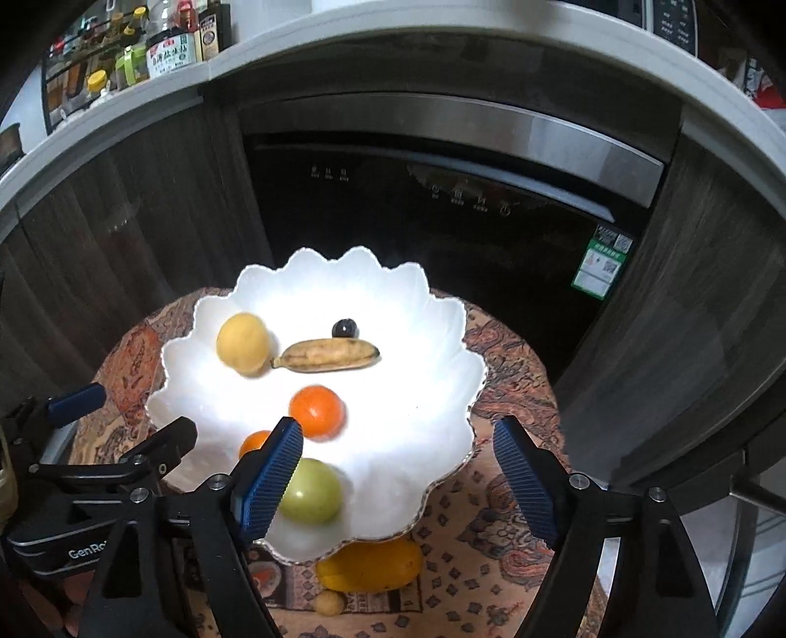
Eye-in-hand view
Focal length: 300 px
Prompt: How far off is the yellow round fruit seen at column 243, row 344 from whoever took this picture? (in cm)
Response: 24.8 centimetres

Prompt: What's the minimum gripper opening that fits around the small banana? (in cm)
Response: 3.1 centimetres

Prompt: Distance of the large yellow fruit seen at column 369, row 570 from the lens? (in cm)
Response: 15.5 centimetres

Prompt: Which is closer to where the photo was taken from, the green fruit seen at column 312, row 491 or the dark grape?
Response: the green fruit

Prompt: What is the depth value of the small banana? (in cm)
Response: 26.8 centimetres

